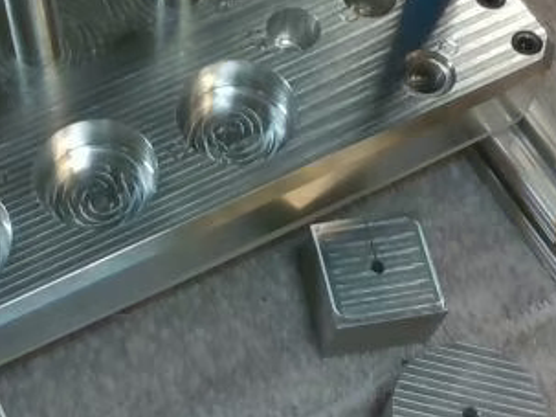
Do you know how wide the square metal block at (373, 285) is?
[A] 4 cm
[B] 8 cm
[A]

